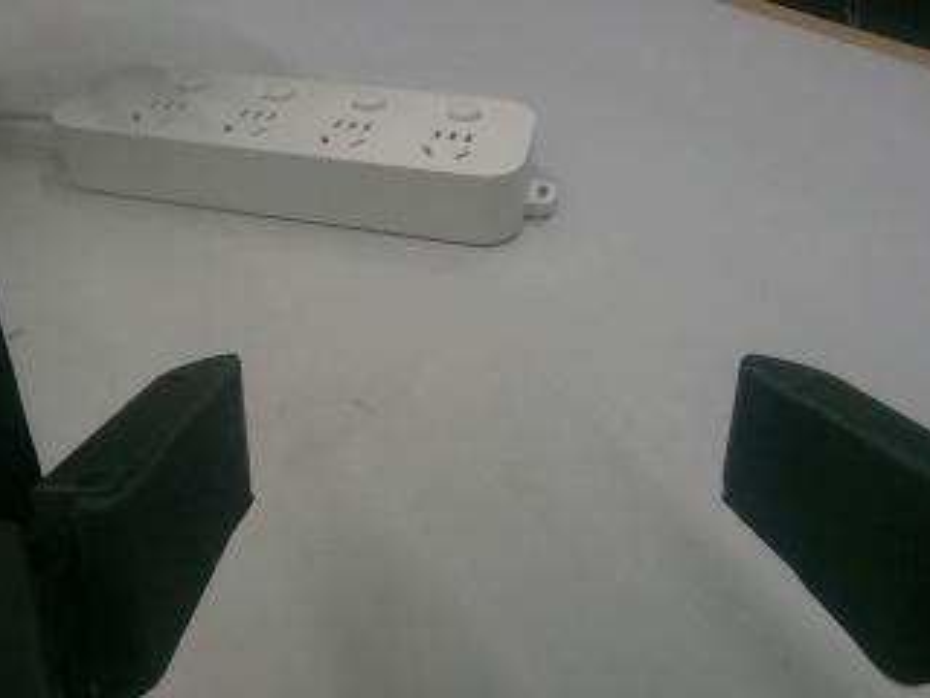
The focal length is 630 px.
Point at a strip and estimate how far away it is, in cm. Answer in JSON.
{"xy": [300, 149], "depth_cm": 24.4}
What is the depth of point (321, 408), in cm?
19.1
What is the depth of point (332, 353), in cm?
20.8
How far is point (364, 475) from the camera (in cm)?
17.4
